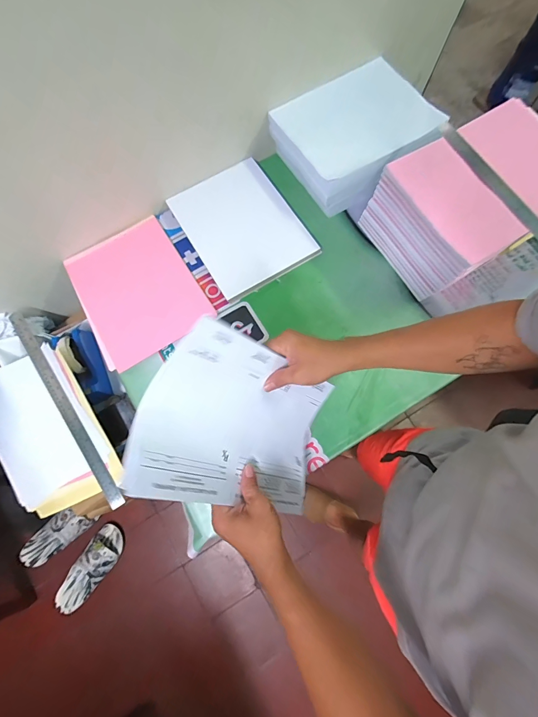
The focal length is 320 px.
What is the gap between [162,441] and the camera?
357 millimetres

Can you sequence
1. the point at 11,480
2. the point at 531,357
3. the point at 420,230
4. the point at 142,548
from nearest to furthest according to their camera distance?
the point at 531,357 < the point at 420,230 < the point at 11,480 < the point at 142,548

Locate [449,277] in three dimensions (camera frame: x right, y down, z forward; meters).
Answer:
(0.294, -0.132, 0.529)

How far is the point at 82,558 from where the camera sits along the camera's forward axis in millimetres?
1080

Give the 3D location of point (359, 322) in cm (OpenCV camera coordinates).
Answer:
(17.2, -6.9, 61.7)

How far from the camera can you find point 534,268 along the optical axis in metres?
0.64

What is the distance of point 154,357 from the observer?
2.034ft

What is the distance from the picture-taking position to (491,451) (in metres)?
0.32

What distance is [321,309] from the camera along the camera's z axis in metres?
0.63

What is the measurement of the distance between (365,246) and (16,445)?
0.83 metres

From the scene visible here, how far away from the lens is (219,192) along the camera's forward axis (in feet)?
2.26

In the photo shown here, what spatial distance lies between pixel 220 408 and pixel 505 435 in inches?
12.28

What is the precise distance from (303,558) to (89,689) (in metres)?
0.84

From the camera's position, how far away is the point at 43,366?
680 mm

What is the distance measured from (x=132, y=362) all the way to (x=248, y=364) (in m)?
0.31

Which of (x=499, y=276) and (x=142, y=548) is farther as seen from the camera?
(x=142, y=548)

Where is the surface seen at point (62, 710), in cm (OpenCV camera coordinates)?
(-69.1, 117.7, 108.4)

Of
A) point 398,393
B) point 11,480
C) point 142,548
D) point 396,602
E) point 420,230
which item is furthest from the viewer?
point 142,548

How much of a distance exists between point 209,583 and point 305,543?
36.8cm

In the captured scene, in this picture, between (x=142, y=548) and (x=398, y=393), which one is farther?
(x=142, y=548)

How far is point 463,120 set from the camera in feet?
5.37

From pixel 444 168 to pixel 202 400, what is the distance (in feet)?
1.70

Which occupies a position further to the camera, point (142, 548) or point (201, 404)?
point (142, 548)
